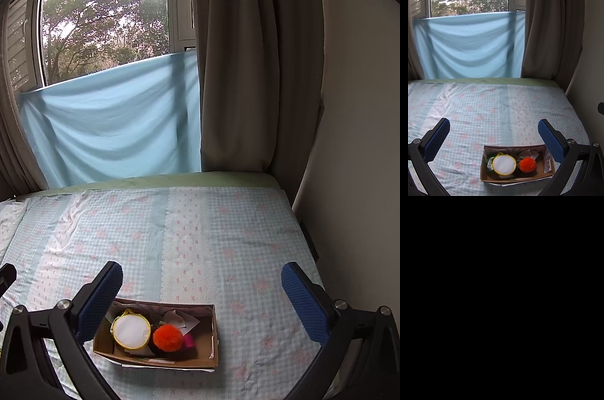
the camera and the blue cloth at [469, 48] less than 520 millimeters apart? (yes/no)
no
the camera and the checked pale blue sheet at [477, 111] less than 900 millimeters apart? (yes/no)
yes
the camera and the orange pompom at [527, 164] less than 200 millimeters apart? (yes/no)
no
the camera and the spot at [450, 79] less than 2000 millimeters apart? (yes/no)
yes
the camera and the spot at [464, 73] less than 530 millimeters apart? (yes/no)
no
